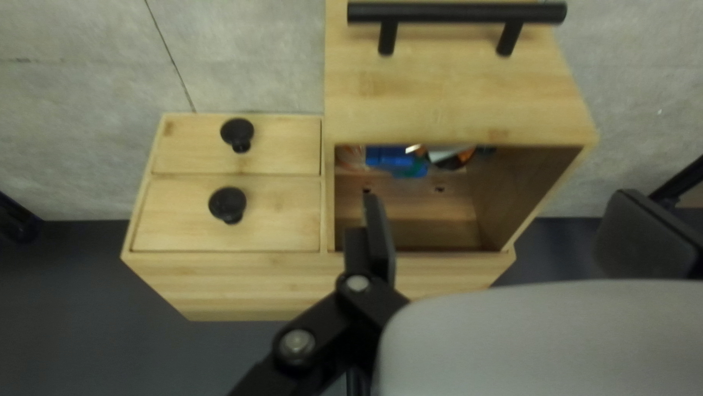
**Question:** What's the round black knob @ (228, 200)'s width? Use mm.
**Answer:** I'd estimate 30 millimetres.

**Question:** Could you estimate how far the drawer @ (179, 227) is from the camera? Use mm.
**Answer:** Estimated at 340 millimetres.

